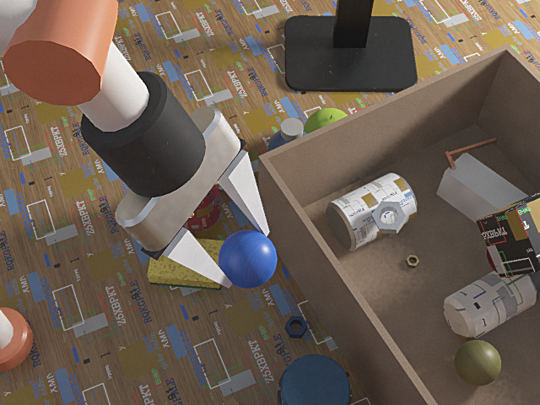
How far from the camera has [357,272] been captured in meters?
0.985

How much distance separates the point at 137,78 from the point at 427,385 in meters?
0.599

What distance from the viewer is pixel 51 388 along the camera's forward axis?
2.945ft

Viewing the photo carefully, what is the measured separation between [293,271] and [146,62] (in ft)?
1.533

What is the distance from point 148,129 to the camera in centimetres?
48.4

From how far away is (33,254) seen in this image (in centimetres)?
99.8

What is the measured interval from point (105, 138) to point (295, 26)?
2.611 ft

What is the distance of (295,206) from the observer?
84.5cm

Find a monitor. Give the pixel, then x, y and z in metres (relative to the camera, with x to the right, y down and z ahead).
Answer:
[349,51], at (0.135, -0.257, 1.196)

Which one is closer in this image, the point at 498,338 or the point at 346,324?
the point at 346,324

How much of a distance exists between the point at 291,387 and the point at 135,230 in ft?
1.058

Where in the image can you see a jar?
(489, 303)

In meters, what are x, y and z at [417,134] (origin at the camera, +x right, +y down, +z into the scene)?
(0.219, -0.101, 1.047)

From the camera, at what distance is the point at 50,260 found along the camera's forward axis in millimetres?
993

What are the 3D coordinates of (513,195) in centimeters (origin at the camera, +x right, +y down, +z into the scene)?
(33.9, -1.0, 98.2)

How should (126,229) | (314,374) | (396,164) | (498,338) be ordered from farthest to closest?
1. (396,164)
2. (498,338)
3. (314,374)
4. (126,229)

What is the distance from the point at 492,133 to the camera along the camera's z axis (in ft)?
3.600

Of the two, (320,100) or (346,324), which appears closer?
(346,324)

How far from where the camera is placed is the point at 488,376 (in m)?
0.863
